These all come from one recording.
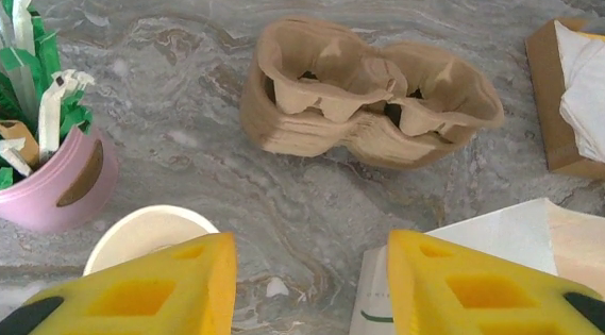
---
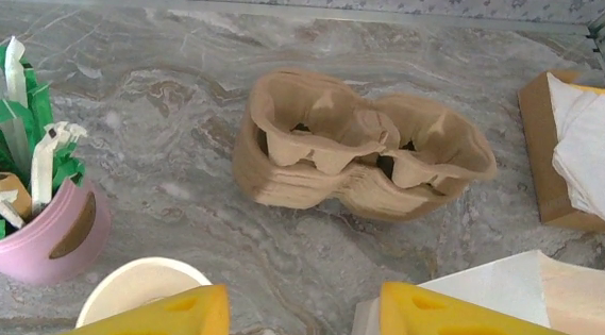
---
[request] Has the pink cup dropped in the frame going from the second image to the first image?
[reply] no
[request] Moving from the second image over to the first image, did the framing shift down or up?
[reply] down
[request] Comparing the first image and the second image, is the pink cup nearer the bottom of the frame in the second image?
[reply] yes
